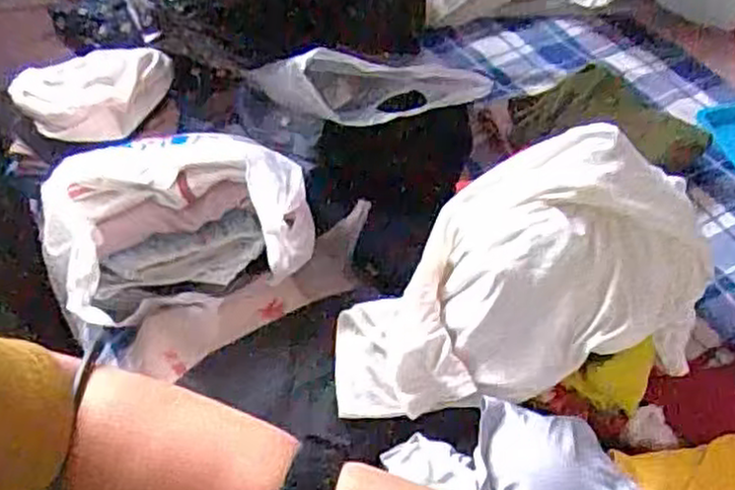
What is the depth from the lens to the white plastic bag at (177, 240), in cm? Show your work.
Edges: (45, 264), (303, 173)
Real span parallel to the image plane: about 29.6 cm
Apparent span = sqrt((303 - 45)^2 + (264 - 173)^2) = 274 px
Focal length: about 750 px
Distance = focal length * real span / apparent span = 750 * 29.6 / 274 = 81.0 cm
